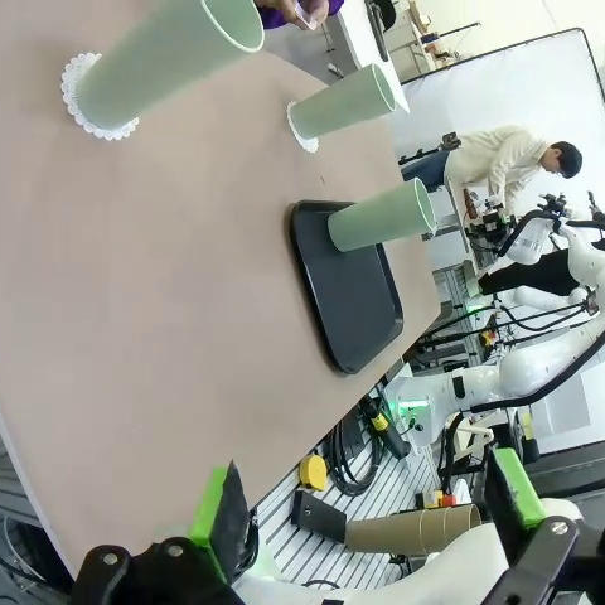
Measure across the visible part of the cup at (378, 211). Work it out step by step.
True size ≈ 7.1 cm
Opposite edges: (375, 195), (385, 241)
Apparent size = √((385 - 375)² + (241 - 195)²) = 47 px
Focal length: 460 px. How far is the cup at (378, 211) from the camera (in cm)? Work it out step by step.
Depth = focal length · true size / apparent size = 460 · 7.1 / 47 = 69.5 cm
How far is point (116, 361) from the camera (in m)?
0.311
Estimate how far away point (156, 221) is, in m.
0.386
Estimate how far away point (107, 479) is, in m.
0.273
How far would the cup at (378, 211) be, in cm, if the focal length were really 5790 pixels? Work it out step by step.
Depth = focal length · true size / apparent size = 5790 · 7.1 / 47 = 874.7 cm
